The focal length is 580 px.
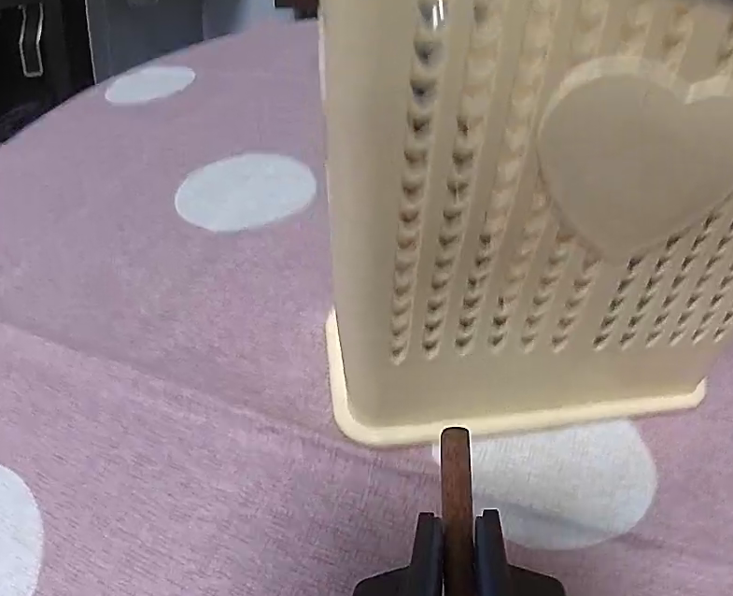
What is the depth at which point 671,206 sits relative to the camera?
0.11m

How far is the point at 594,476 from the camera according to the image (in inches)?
6.23

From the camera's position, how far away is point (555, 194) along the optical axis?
11.1 centimetres

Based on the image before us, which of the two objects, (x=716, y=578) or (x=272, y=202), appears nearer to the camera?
(x=716, y=578)

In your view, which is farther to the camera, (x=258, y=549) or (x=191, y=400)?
(x=191, y=400)

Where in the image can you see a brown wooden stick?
(458, 476)

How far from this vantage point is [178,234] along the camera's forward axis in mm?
249

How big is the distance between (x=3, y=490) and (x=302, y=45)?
39.7 cm

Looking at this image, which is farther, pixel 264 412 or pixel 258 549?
pixel 264 412

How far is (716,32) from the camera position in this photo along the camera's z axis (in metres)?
0.08

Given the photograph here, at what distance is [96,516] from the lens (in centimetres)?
15.0

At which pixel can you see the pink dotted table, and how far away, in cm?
(129,410), 17.9 cm

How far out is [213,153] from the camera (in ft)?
0.99

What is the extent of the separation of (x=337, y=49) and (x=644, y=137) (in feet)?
0.20

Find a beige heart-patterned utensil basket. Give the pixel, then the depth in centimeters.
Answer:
(599,205), 11.3 centimeters

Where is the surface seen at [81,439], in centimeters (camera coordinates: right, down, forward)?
(-9.6, 4.3, 17.0)

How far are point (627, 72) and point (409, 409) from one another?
0.356 ft

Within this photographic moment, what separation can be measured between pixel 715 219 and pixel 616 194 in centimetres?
3.4

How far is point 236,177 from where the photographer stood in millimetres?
283

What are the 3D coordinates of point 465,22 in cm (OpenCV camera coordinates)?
(1.4, -4.5, 8.5)
